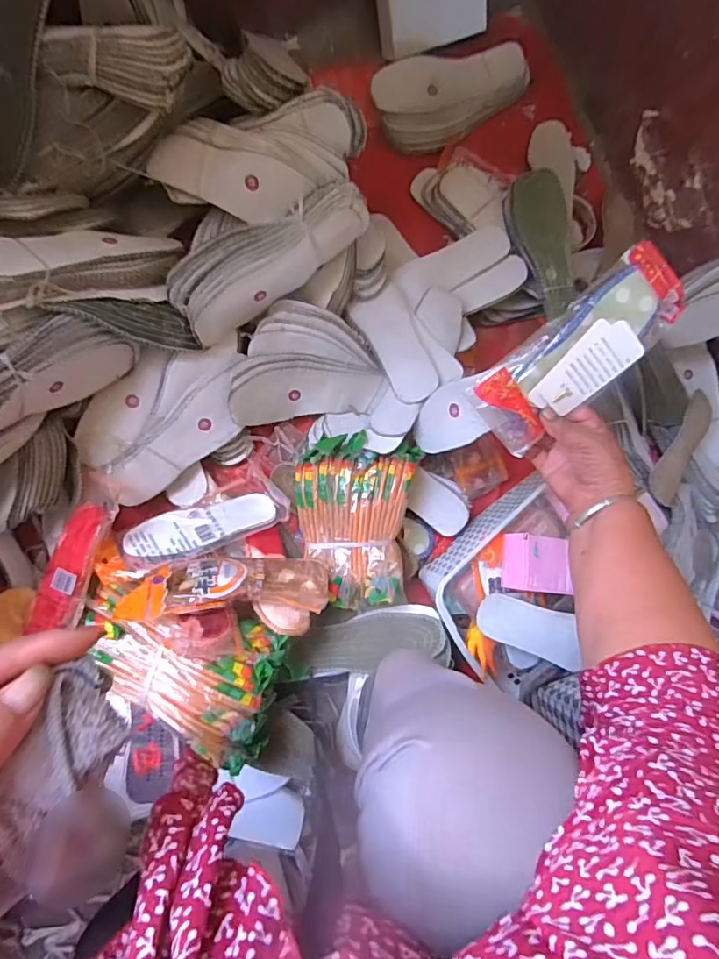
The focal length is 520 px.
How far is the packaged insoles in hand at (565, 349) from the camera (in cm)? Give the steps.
Opposite edges: (490, 428), (674, 270)
Actual size ≈ 22.6 cm
Apparent size = sqrt((674 - 490)^2 + (428 - 270)^2) = 243 px
Depth = focal length * actual size / apparent size = 520 * 22.6 / 243 = 48.4 cm
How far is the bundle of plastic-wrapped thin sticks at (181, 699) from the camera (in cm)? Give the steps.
Opposite edges: (90, 654), (288, 654)
Actual size ≈ 20.6 cm
Apparent size = 288 - 90 = 198 px
Depth = focal length * actual size / apparent size = 520 * 20.6 / 198 = 54.1 cm
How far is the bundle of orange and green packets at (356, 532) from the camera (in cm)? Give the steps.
Opposite edges: (357, 433), (356, 610)
Actual size ≈ 21.2 cm
Apparent size = sqrt((357 - 356)^2 + (610 - 433)^2) = 177 px
Depth = focal length * actual size / apparent size = 520 * 21.2 / 177 = 62.3 cm
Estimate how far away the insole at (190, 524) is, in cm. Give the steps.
Opposite edges: (121, 547), (279, 513)
Actual size ≈ 19.4 cm
Apparent size = sqrt((279 - 121)^2 + (547 - 513)^2) = 162 px
Depth = focal length * actual size / apparent size = 520 * 19.4 / 162 = 62.3 cm
